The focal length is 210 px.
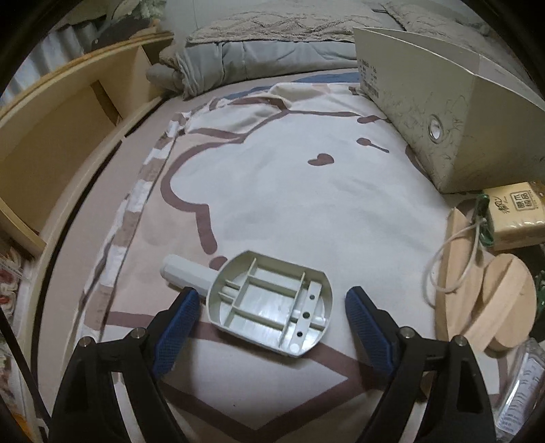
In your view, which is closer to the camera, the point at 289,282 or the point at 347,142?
the point at 289,282

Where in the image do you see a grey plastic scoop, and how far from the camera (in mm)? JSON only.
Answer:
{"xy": [269, 300], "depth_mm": 111}

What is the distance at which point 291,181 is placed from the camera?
0.572 ft

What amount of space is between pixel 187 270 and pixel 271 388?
8.3cm

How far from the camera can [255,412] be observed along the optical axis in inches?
3.05

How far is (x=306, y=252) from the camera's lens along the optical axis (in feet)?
0.435

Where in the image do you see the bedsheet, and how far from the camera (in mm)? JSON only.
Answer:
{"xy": [289, 191], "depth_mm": 167}

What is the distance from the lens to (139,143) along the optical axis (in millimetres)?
361

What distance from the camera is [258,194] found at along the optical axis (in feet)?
0.555

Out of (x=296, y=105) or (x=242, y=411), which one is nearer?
(x=242, y=411)

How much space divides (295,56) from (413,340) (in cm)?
64.7

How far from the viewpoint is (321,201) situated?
0.156m

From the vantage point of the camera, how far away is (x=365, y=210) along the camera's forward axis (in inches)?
5.69

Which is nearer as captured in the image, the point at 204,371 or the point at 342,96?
the point at 204,371

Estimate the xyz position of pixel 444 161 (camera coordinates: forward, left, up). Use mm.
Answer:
(122, -144, 60)

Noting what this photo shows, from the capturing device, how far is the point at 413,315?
95mm

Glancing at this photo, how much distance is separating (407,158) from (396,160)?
0.051 ft

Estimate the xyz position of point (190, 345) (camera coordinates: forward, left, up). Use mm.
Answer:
(102, 46, -64)

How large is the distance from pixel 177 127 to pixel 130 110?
2.218 feet
